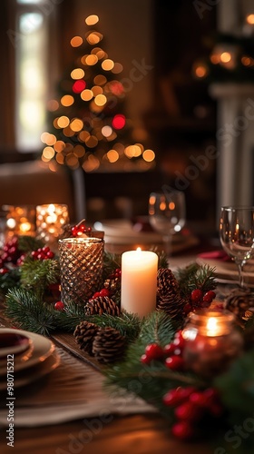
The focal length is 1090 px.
d(the white pillar candle at (139, 281), the small glass candle holder at (210, 341)):
0.37 metres
the small glass candle holder at (210, 341) depth estimate:
1.36 metres
depth at the wine glass at (167, 214):
2.50 metres
the textured glass votive at (80, 268) range from camera:
1.83 metres
